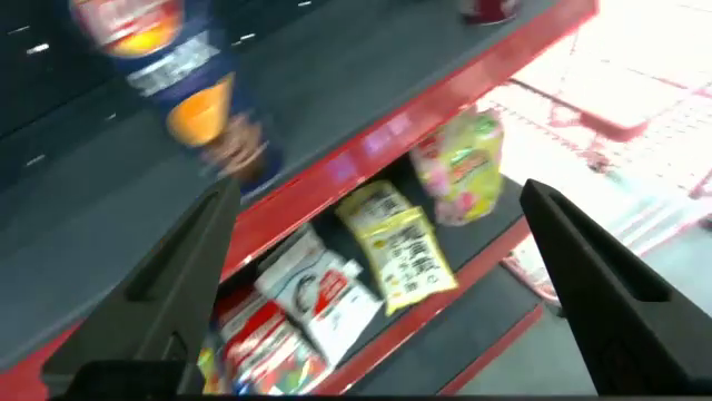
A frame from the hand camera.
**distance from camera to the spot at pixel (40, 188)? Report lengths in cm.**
about 45.8 cm

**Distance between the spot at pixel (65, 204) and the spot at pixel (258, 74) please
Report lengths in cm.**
about 27.3 cm

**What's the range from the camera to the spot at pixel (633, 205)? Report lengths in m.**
about 1.184 m

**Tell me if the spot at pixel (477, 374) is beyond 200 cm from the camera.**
no

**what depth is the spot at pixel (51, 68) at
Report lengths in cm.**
about 43.5 cm

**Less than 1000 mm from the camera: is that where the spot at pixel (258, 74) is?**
yes

